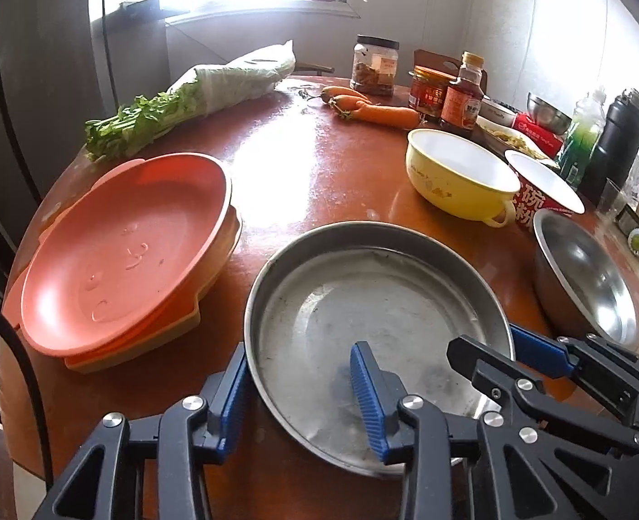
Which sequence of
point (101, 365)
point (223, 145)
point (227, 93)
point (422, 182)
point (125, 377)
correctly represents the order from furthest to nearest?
point (227, 93) > point (223, 145) > point (422, 182) > point (125, 377) > point (101, 365)

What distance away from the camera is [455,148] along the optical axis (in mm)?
256

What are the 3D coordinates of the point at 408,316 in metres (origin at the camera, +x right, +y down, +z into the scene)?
(0.051, 0.031, 0.151)

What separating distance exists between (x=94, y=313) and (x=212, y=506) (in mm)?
113

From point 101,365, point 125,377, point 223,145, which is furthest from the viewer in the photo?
point 223,145

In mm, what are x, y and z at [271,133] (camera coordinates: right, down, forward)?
(-57, -157, 315)

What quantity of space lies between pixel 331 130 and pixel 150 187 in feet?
0.786

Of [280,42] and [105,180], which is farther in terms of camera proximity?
[280,42]

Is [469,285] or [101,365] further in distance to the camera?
[469,285]

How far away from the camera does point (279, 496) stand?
8.4 cm

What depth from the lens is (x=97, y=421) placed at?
0.088 metres

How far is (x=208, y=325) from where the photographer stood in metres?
0.137

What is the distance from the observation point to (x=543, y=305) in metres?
0.158

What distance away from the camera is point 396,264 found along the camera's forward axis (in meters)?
0.172

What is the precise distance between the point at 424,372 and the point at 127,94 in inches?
43.03

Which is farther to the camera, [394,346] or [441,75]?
[441,75]

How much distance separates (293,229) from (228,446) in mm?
149

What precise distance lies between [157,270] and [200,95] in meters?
0.298

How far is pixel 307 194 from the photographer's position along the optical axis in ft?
0.741

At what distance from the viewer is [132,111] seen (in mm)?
251

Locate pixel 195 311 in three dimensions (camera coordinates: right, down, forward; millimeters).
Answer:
(-53, 21, 109)

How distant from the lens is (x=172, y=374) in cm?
11.5
